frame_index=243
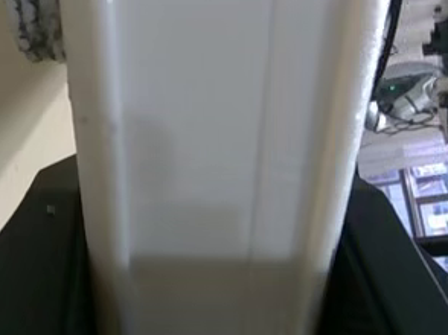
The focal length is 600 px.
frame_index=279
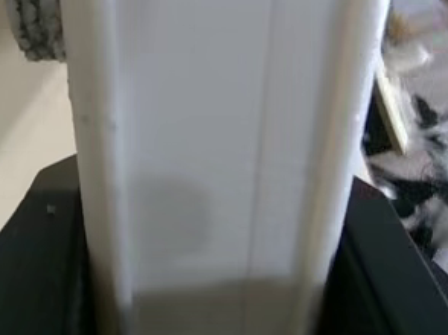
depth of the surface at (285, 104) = 0.060 meters
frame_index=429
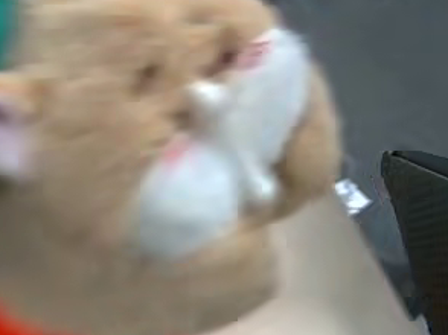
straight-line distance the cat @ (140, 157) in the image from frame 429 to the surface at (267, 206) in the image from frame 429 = 0.029 meters
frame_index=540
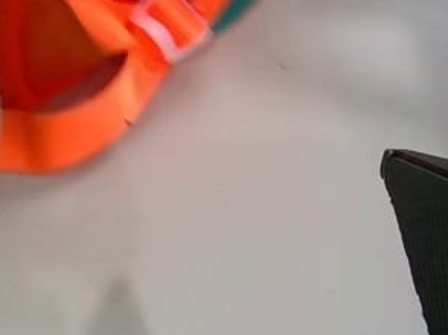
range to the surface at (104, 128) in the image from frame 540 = 0.234 meters
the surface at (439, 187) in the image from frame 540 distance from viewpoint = 0.092 meters
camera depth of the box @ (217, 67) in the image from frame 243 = 0.058 meters
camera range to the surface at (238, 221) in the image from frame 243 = 0.063 meters
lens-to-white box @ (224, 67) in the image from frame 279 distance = 0.058 meters
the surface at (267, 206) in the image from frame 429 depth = 0.115 meters
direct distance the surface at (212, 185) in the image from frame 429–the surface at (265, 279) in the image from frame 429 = 0.024 meters
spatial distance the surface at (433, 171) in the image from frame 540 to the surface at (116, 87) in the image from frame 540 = 0.159 meters
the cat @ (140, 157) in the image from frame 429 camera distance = 0.098 meters
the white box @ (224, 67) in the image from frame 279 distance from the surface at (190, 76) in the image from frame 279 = 0.003 meters
